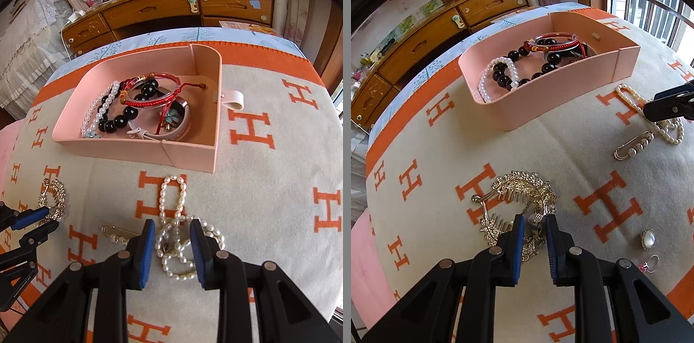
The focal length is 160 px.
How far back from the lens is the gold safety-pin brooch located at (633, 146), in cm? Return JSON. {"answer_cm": 11.8}
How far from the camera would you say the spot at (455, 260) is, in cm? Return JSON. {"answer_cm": 13.8}
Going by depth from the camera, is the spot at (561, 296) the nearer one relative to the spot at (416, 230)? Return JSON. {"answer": true}
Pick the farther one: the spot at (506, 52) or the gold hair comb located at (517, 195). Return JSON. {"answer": "spot at (506, 52)"}
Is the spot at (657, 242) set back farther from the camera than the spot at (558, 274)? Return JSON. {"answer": true}
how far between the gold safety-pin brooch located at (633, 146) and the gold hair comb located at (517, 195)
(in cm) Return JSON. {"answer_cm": 11.3}
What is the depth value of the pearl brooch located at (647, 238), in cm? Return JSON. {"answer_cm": 9.4}
